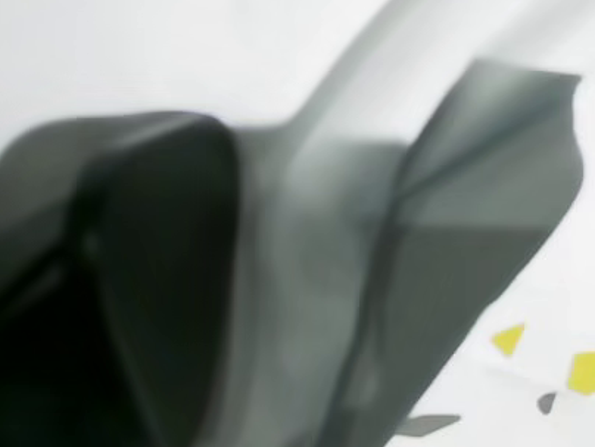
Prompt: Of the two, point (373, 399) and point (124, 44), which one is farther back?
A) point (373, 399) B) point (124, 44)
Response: A

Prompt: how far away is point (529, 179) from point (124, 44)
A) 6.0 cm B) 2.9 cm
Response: A

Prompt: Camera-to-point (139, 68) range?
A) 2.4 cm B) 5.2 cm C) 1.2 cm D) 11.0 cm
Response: D

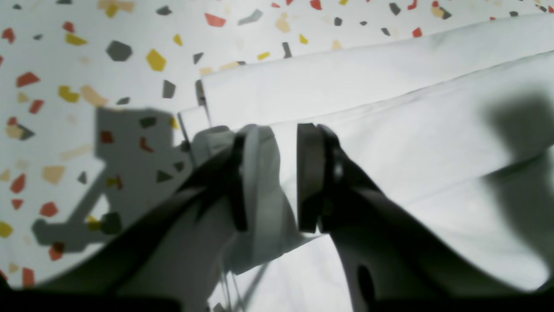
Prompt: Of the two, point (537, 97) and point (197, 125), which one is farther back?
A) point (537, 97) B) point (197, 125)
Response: A

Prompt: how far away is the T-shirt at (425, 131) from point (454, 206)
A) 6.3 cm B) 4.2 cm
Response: A

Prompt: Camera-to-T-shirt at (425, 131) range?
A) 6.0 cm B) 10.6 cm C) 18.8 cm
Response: C

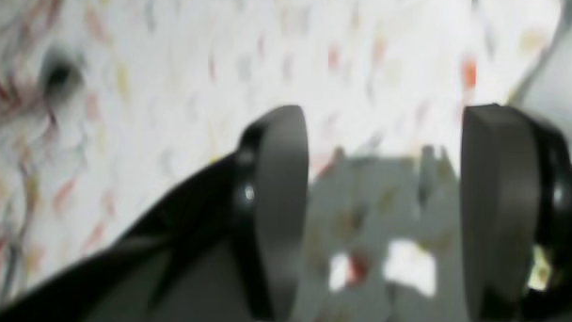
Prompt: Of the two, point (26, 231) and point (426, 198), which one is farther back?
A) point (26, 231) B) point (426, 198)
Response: A

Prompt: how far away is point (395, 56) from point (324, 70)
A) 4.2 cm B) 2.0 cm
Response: A

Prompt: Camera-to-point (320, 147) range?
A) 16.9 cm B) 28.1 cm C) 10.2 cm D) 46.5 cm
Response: B

